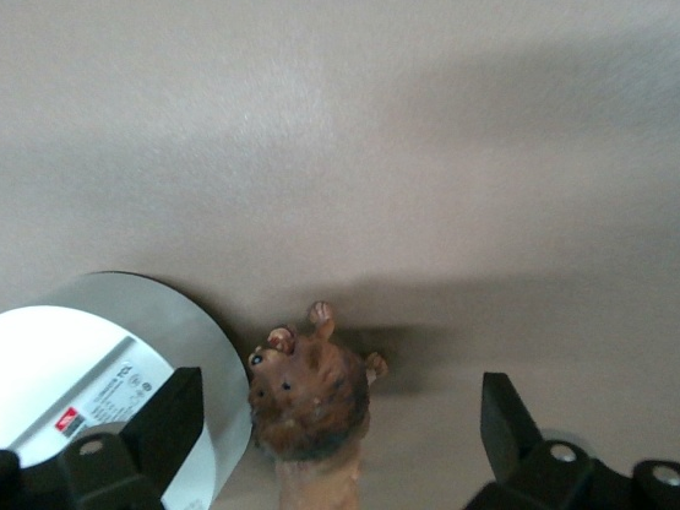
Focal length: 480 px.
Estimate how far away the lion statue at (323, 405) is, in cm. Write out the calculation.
Real size ≈ 3.6 cm
Edges: (250, 405), (369, 405)
Apparent size = 369 - 250 = 119 px
Distance = focal length * real size / apparent size = 480 * 3.6 / 119 = 14.5 cm
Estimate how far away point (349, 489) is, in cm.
15.1
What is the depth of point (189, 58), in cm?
17.7
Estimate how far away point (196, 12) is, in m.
0.17
